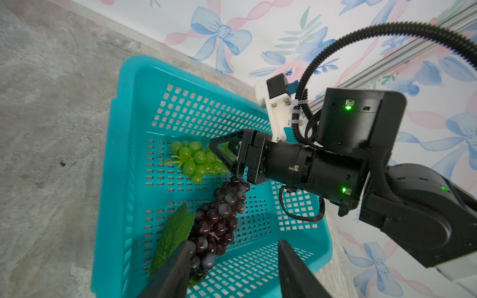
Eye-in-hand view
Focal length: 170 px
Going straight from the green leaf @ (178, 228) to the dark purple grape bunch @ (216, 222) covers 5 cm.
